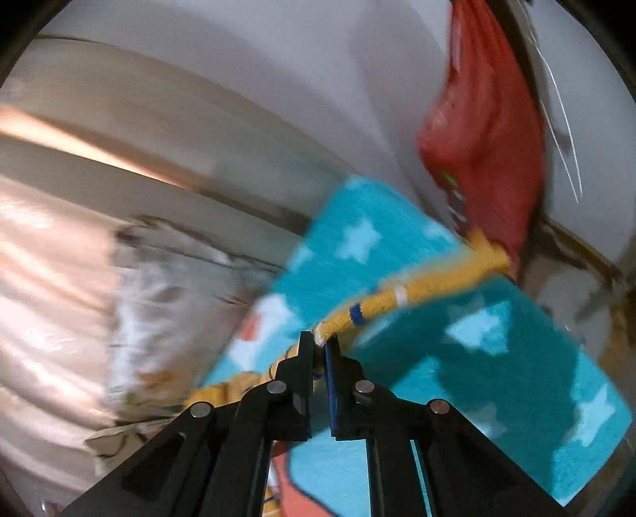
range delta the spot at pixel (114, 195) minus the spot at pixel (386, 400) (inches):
5
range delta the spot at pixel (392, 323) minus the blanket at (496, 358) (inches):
3
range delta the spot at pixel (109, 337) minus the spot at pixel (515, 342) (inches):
6
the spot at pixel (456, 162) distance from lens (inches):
12
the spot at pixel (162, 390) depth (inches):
15
